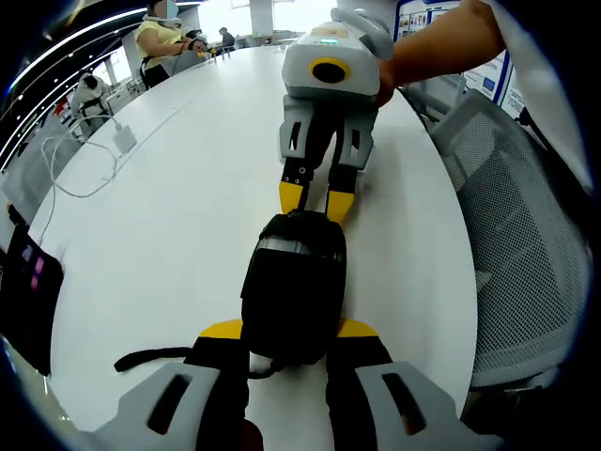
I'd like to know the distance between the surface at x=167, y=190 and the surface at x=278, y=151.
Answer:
About 162 mm, straight-line.
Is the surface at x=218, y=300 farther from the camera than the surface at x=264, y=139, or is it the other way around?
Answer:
Looks like the surface at x=264, y=139.
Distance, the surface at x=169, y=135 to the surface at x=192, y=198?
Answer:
roughly 221 mm
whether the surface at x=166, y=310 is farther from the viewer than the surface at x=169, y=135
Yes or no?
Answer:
No.
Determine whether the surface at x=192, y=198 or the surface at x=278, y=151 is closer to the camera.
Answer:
the surface at x=192, y=198
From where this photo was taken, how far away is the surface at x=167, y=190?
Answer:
Depth: 226 mm.
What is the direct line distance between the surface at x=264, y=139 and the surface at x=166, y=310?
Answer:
The distance is about 258 mm.
